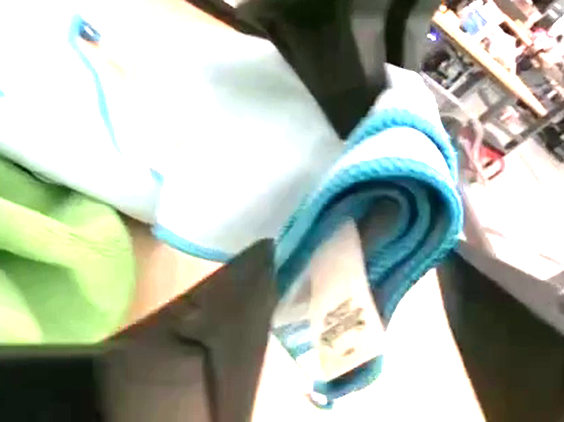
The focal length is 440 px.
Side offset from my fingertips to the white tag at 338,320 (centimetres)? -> left by 0.5
